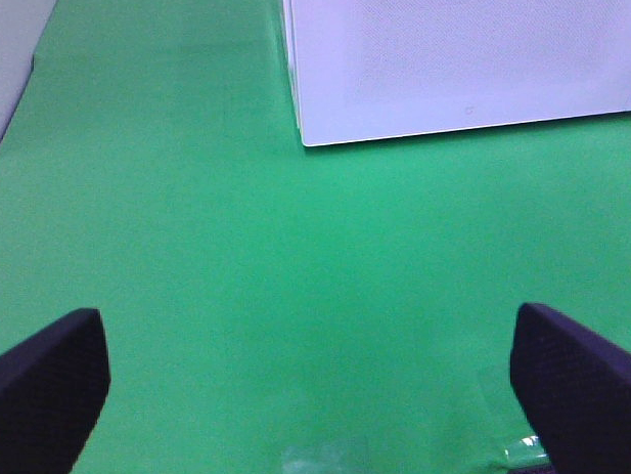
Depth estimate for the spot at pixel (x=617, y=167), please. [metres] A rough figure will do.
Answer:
Roughly 0.52 metres from the viewpoint.
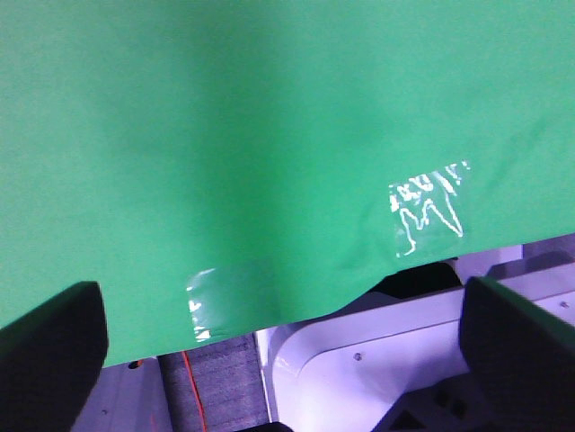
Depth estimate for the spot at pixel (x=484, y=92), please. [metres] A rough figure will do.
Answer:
Roughly 0.31 metres from the viewpoint.
